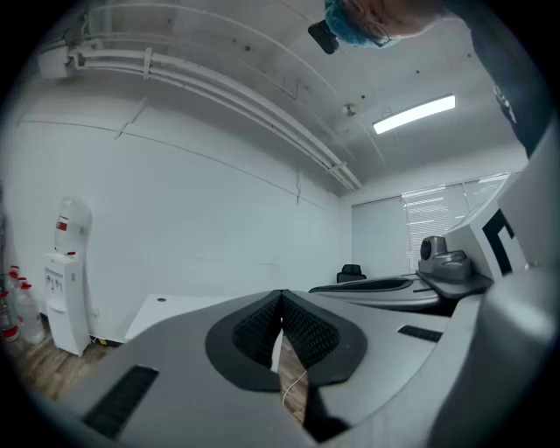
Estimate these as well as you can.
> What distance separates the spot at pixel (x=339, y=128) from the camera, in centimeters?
216.2 centimeters
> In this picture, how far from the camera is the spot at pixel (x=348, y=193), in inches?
106.5 inches
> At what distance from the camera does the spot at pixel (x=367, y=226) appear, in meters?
2.253 meters
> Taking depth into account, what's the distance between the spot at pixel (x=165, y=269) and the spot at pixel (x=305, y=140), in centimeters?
224.3 centimeters
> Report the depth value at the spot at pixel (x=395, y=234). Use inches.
72.6 inches
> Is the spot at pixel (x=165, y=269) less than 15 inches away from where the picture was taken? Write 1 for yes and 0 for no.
0
